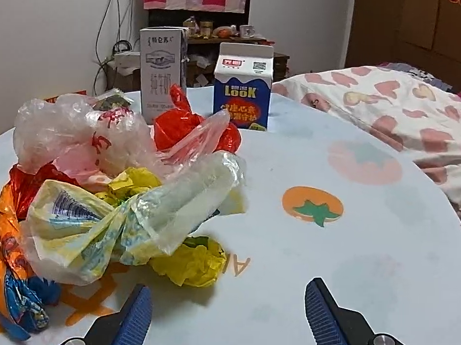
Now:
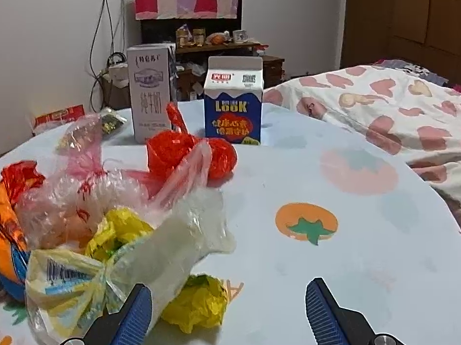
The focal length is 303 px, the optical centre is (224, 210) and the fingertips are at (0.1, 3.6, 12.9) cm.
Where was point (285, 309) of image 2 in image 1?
[288, 288]
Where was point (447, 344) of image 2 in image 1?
[447, 339]
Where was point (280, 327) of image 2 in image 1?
[283, 307]
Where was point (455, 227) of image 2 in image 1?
[459, 225]
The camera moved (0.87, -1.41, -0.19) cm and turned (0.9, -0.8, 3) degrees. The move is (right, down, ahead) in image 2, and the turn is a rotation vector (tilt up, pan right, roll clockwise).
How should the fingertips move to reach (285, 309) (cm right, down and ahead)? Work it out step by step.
Match in image 1: (288, 288)
Lens distortion: too large to triangulate
Depth ≈ 18.3 cm
Right of the camera ≈ 3.9 cm
Down from the camera ≈ 6.3 cm
Offset = (right, down, depth) - fingertips = (3.9, 6.3, 18.3) - (0.1, 3.6, 12.9) = (3.8, 2.7, 5.4) cm
If I closed now, would that point be between the fingertips? no
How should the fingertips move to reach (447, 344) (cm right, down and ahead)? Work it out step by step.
Match in image 1: (447, 339)
Lens distortion: too large to triangulate
Depth ≈ 14.4 cm
Right of the camera ≈ 14.7 cm
Down from the camera ≈ 8.8 cm
Offset = (right, down, depth) - fingertips = (14.7, 8.8, 14.4) - (0.1, 3.6, 12.9) = (14.6, 5.2, 1.5) cm
If I closed now, would that point be between the fingertips? no
